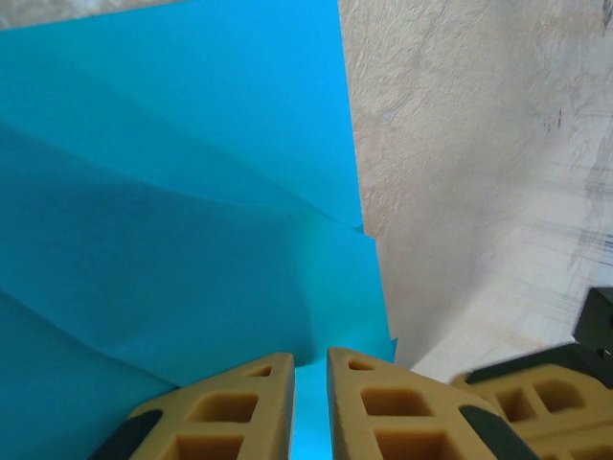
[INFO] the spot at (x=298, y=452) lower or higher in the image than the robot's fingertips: lower
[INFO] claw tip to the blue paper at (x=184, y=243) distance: 2 inches
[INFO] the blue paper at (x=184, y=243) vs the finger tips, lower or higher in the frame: higher
